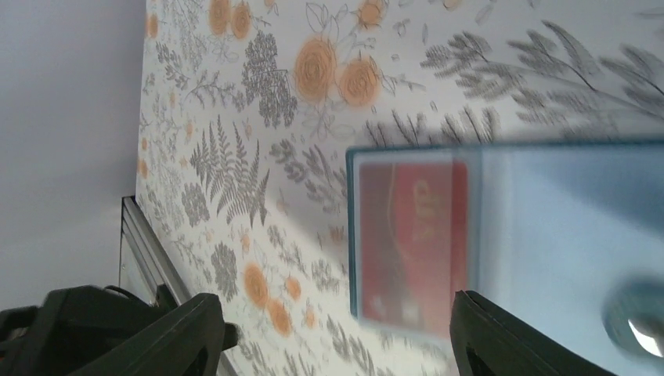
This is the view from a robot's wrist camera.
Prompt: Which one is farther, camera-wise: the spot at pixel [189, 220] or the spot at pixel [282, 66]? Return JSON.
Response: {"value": "spot at pixel [189, 220]"}

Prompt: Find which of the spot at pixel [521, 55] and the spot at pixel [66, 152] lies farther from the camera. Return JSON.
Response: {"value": "spot at pixel [66, 152]"}

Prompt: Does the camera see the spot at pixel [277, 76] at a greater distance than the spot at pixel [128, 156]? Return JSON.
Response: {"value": false}

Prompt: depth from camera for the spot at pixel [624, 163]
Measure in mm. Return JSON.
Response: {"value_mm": 117}

